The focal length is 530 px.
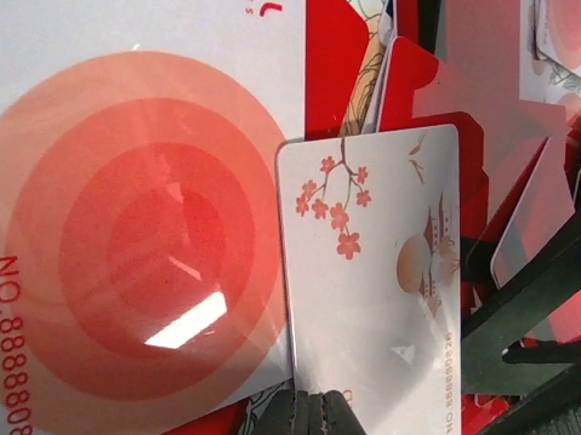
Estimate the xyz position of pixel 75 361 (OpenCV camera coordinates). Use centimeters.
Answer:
(-2.7, 1.8, 6.6)

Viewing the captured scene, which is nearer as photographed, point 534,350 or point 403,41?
point 403,41

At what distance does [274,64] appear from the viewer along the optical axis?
0.084m

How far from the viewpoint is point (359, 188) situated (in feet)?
0.328

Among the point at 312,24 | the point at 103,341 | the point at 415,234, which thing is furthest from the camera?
the point at 415,234

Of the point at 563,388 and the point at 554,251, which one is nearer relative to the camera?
the point at 563,388

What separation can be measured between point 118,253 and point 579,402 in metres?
0.082

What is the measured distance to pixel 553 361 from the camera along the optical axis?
13.2cm

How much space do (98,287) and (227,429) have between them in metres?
0.035

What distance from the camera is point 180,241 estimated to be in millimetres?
75

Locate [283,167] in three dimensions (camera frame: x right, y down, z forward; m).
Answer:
(-0.001, -0.008, 0.087)

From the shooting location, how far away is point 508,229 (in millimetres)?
150

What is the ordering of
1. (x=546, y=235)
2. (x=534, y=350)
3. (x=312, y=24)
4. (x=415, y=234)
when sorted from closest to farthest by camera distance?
(x=312, y=24)
(x=415, y=234)
(x=534, y=350)
(x=546, y=235)

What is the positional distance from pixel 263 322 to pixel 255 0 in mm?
51

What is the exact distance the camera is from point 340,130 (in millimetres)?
97

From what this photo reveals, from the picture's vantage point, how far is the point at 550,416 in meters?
0.094

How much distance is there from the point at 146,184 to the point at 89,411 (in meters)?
0.030

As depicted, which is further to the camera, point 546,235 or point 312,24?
point 546,235

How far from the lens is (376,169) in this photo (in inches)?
4.06

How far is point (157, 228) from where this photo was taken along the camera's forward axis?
72mm

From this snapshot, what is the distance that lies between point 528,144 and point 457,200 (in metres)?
0.047

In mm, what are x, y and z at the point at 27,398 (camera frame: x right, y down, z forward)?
(-31, 22, 62)
